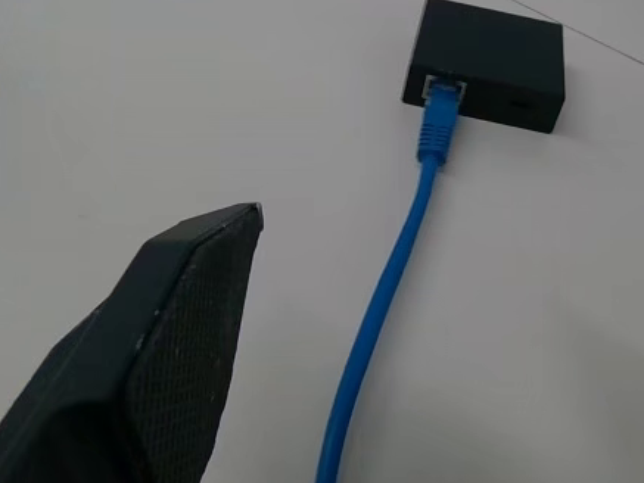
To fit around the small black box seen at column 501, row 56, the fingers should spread 5.5 centimetres.
